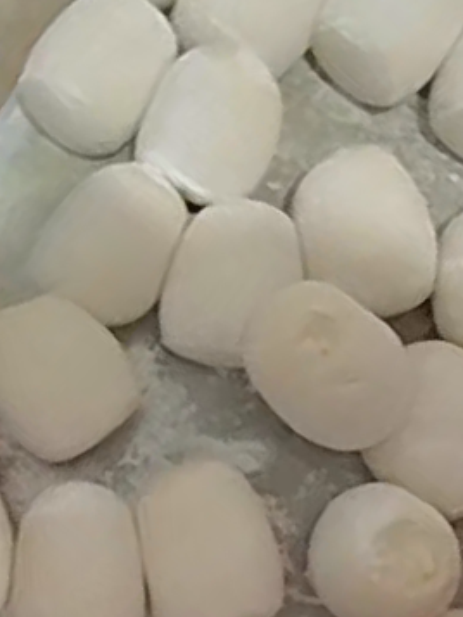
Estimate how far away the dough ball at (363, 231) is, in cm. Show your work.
Edge pixels: (380, 146), (380, 317)
Actual span ≈ 6.8 cm
Span in the image = 317 - 146 = 171 px
Focal length ≈ 1020 px
Depth = focal length × actual span / span in the image = 1020 × 6.8 / 171 = 40.6 cm
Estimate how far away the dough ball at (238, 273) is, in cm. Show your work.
Edge pixels: (233, 201), (233, 368)
Actual span ≈ 6.6 cm
Span in the image = 368 - 201 = 167 px
Depth = focal length × actual span / span in the image = 1020 × 6.6 / 167 = 40.3 cm
